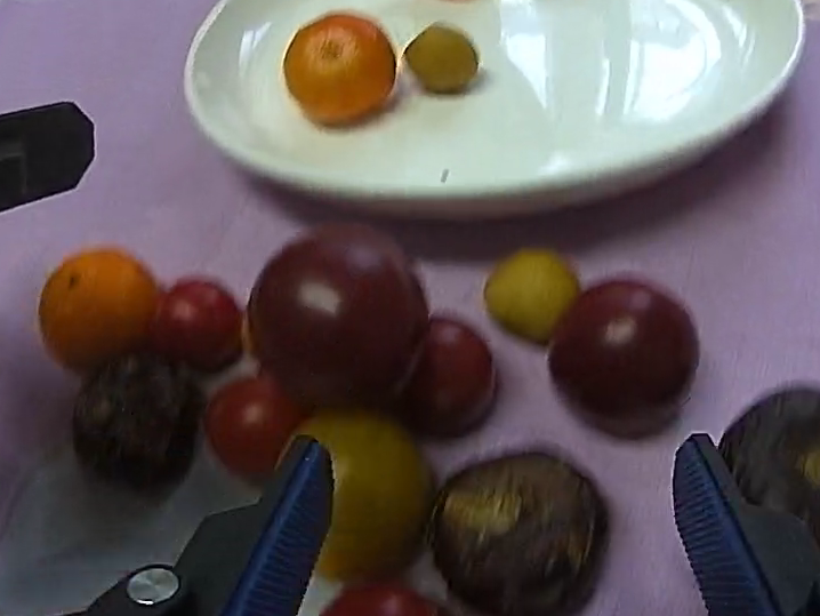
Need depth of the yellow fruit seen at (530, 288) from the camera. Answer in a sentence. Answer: The estimated depth of the yellow fruit seen at (530, 288) from the camera is 19.3 cm.
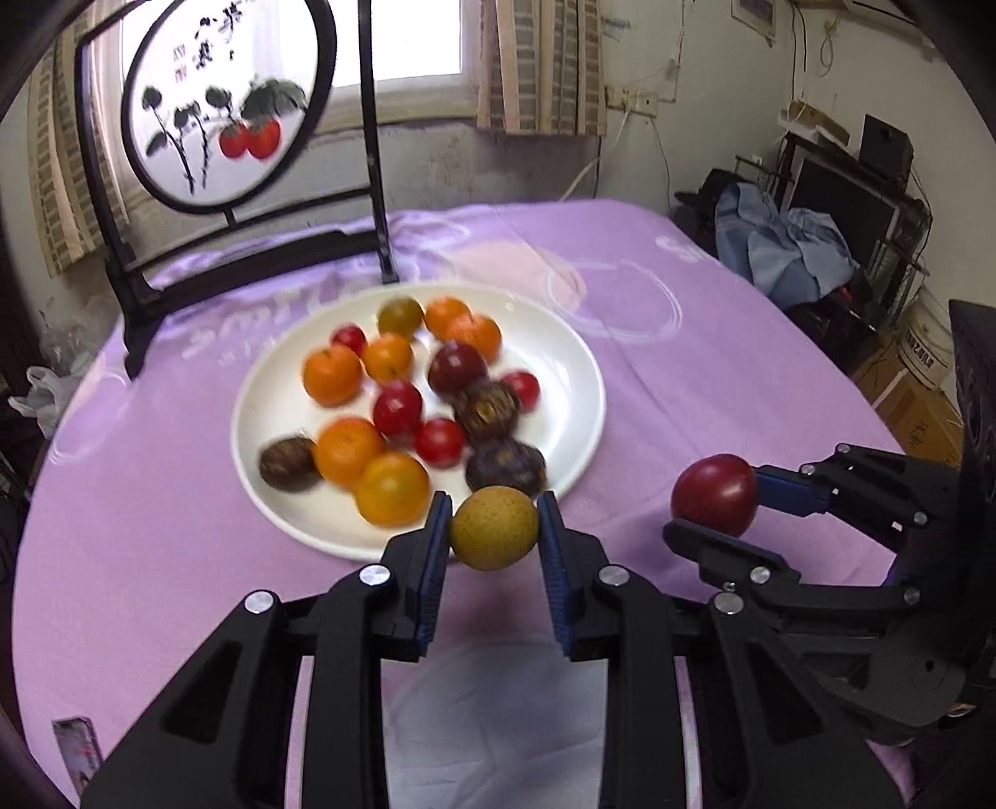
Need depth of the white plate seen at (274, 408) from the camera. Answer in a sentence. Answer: The estimated depth of the white plate seen at (274, 408) from the camera is 25.3 cm.
